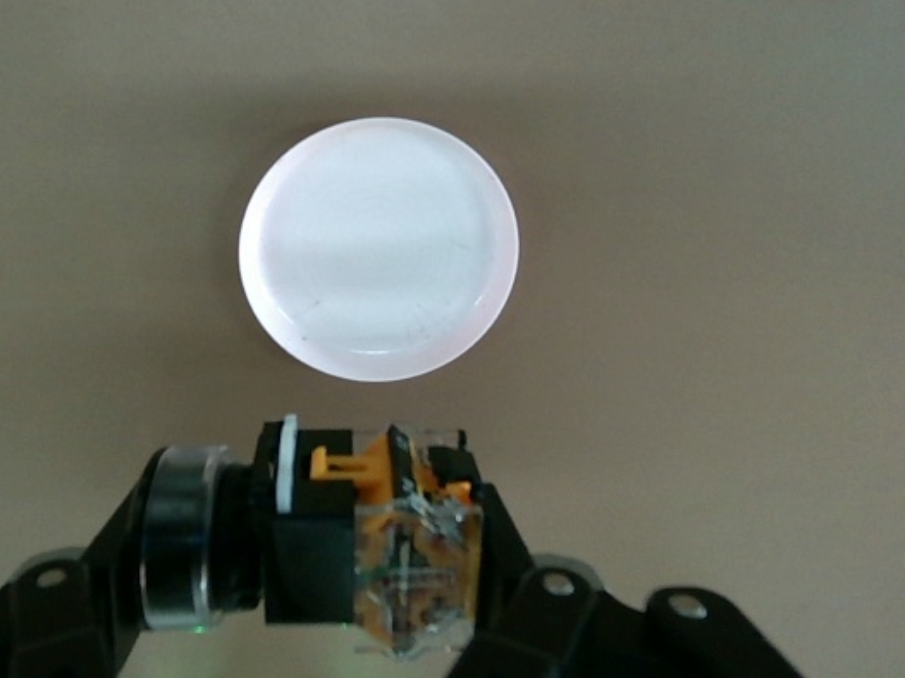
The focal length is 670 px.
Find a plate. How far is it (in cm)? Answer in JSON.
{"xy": [381, 238], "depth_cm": 45.4}
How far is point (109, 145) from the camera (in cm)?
42.6
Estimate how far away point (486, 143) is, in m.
0.438
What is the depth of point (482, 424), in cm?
51.4
